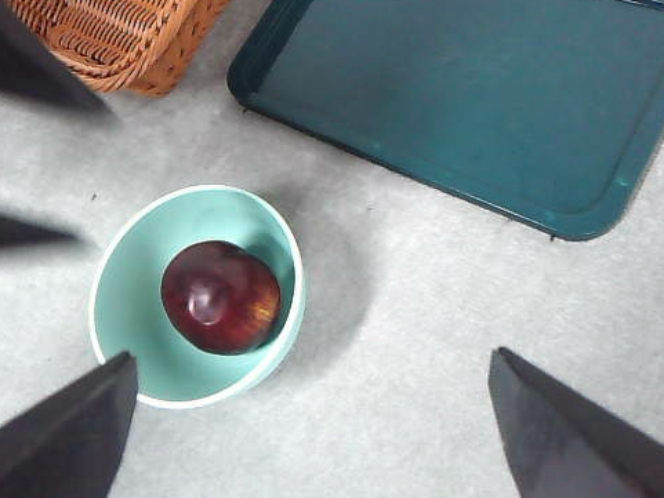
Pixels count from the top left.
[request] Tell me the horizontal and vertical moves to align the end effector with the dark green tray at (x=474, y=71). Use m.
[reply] 0.099 right; 0.019 up
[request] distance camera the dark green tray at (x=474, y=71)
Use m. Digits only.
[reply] 0.384
